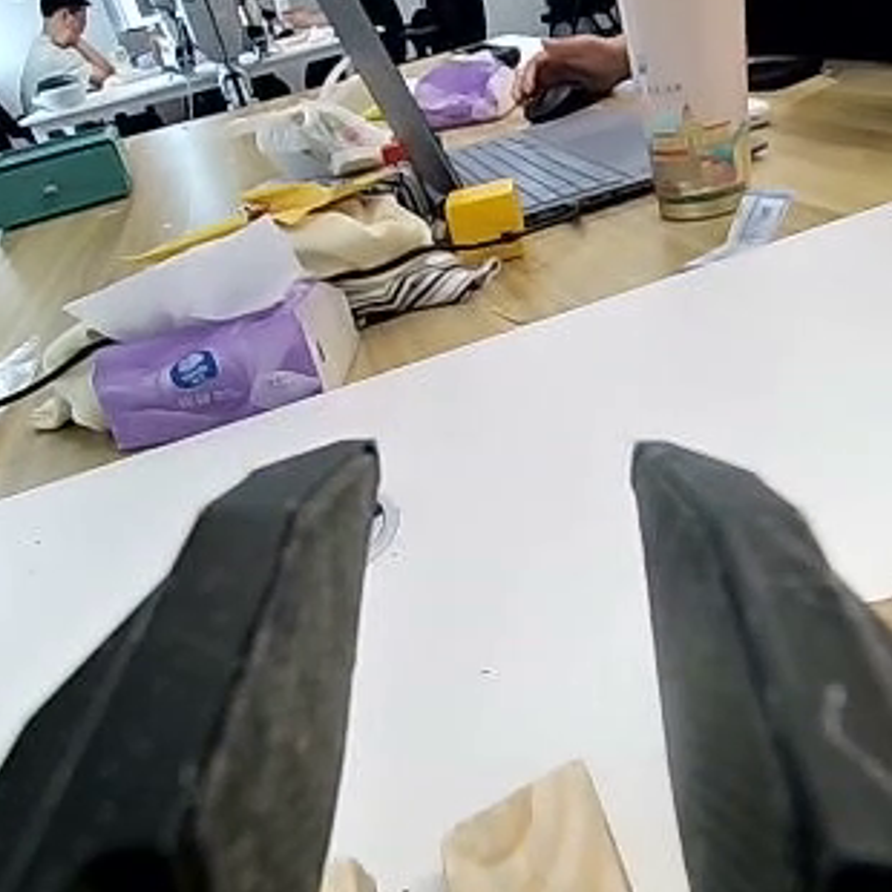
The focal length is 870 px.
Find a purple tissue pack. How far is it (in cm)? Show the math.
Pixel: (202, 375)
Opposite edges: (103, 407), (351, 323)
Apparent size = √((351 - 103)² + (407 - 323)²) = 262 px
Physical size ≈ 13.4 cm
Depth = focal length × physical size / apparent size = 870 × 13.4 / 262 = 44.5 cm
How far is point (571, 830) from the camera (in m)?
0.184
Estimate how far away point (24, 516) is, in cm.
38.1
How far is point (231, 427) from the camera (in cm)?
40.9
